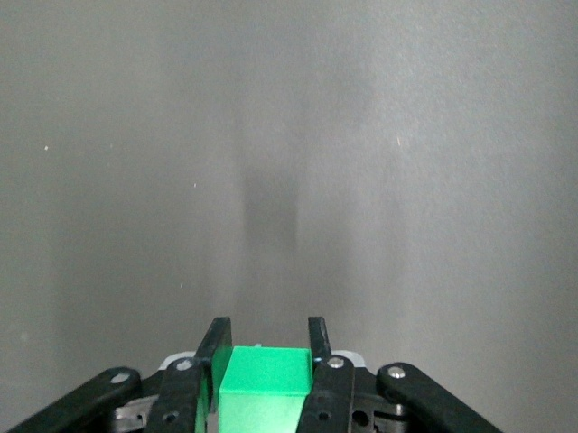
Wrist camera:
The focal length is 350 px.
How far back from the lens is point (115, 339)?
Approximately 10.7 inches.

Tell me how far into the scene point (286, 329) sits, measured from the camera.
Approximately 9.8 inches.

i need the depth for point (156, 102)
Approximately 9.7 inches.

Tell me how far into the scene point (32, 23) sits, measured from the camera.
Approximately 10.0 inches.

